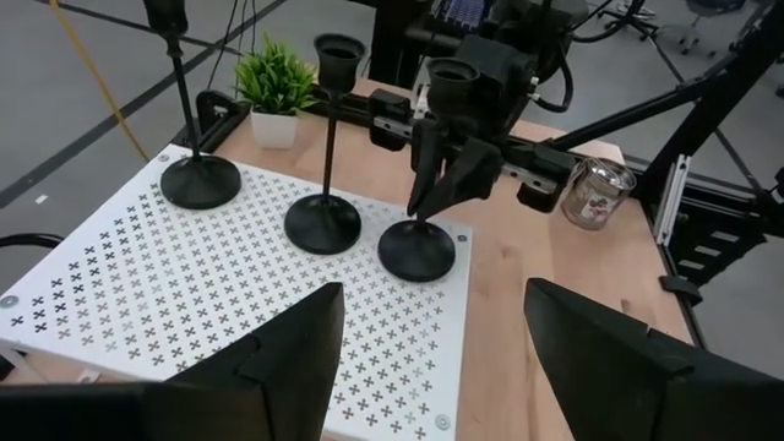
**Question:** How far would the fingers have to move in a straight line to touch the black candle stick holder at (322, 224)?
**Answer:** approx. 0.243 meters

